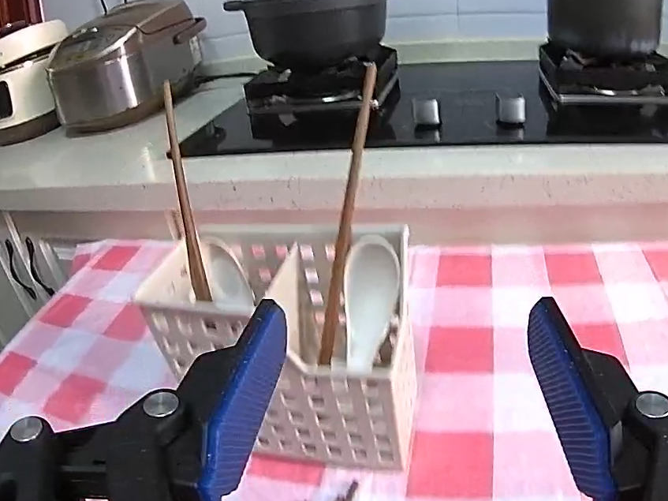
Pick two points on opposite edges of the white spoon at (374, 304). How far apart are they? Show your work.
Real size: about 3.1 cm
Endpoints: (346, 302), (396, 306)
Size in pixels = sqrt((396 - 346)^2 + (306 - 302)^2) = 50 px
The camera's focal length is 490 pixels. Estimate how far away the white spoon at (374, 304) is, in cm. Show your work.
Depth = focal length * real size / size in pixels = 490 * 3.1 / 50 = 30.4 cm
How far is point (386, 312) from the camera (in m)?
0.287
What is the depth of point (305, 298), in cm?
30.4
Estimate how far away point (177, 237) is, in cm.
59.3
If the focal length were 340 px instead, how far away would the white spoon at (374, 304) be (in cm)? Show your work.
Depth = focal length * real size / size in pixels = 340 * 3.1 / 50 = 21.1 cm
